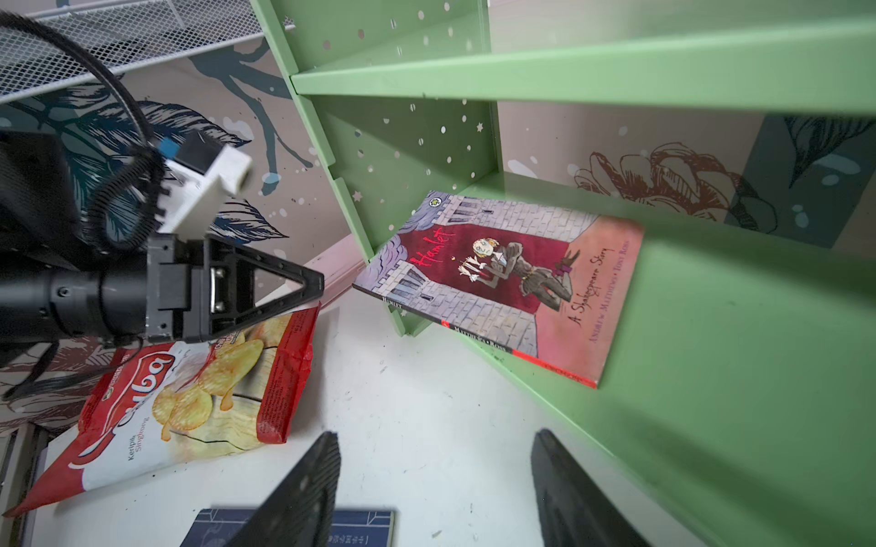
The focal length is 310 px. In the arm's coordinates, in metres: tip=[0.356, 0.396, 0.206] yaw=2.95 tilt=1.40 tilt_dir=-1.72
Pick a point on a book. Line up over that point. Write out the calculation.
Book: at (515, 272)
Going straight down, the gripper lands at: (468, 521)
Error right in the image ≈ 0.048 m
Error up in the image ≈ 0.137 m
Image right, in the arm's axes = (cos(yaw), sin(yaw)) = (cos(2.95), sin(2.95)) = (-0.982, 0.190)
Image up, in the arm's axes = (-sin(yaw), cos(yaw)) = (-0.190, -0.982)
Move = error right · image right + error up · image up = 0.048 · (-0.982, 0.190) + 0.137 · (-0.190, -0.982) = (-0.073, -0.125) m
New position = tip + move = (0.356, 0.396) + (-0.073, -0.125) = (0.283, 0.271) m
Length of the move = √((-0.073)² + (-0.125)²) = 0.145 m
Lined up before moving (within 0.02 m)? 0.145 ≥ 0.02, so no
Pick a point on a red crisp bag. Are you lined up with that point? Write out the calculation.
Red crisp bag: at (187, 395)
Going straight down, the gripper lands at: (468, 521)
Error right in the image ≈ -0.296 m
Error up in the image ≈ 0.135 m
Image right, in the arm's axes = (cos(yaw), sin(yaw)) = (cos(2.95), sin(2.95)) = (-0.982, 0.190)
Image up, in the arm's axes = (-sin(yaw), cos(yaw)) = (-0.190, -0.982)
Move = error right · image right + error up · image up = -0.296 · (-0.982, 0.190) + 0.135 · (-0.190, -0.982) = (0.265, -0.189) m
New position = tip + move = (0.356, 0.396) + (0.265, -0.189) = (0.621, 0.207) m
Length of the move = √(0.265² + (-0.189)²) = 0.325 m
Lined up (within 0.02 m)? 0.325 ≥ 0.02, so no
